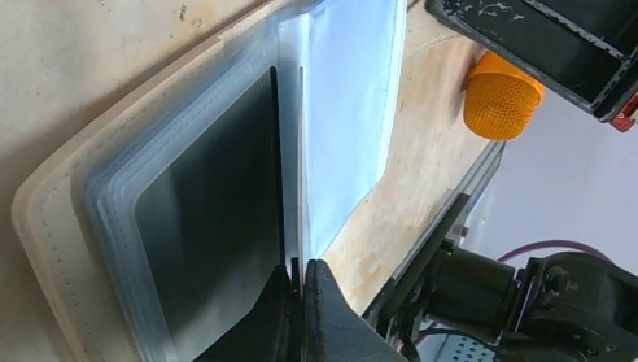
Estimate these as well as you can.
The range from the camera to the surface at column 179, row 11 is 0.111 meters.
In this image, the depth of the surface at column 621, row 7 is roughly 0.228 meters.
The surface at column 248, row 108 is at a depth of 0.131 meters.
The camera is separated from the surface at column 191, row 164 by 0.114 meters.
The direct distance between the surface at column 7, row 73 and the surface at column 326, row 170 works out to 0.112 meters.
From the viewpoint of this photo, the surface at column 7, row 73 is 0.082 meters away.
